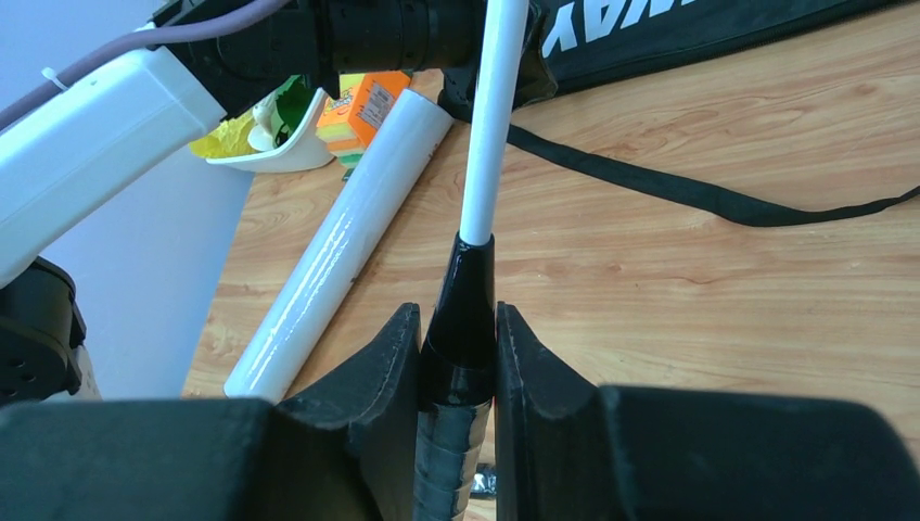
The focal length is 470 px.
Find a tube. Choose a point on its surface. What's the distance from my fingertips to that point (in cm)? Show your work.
Where the fingertips would meet: pixel (436, 314), depth ≈ 14.9 cm
Tube: pixel (417, 124), depth ≈ 48.7 cm
Forward = object depth − fingertip depth = 48.7 − 14.9 = 33.8 cm
Right of the fingertips ≈ -3.4 cm
Down from the fingertips ≈ -15.8 cm
Distance = √(forward² + right² + down²) = √(33.8² + (-3.4)² + (-15.8)²) = 37.5 cm
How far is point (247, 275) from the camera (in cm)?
72.9
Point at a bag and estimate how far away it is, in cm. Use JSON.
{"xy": [599, 42], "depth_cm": 42.0}
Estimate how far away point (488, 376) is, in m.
0.12
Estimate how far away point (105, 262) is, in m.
0.71
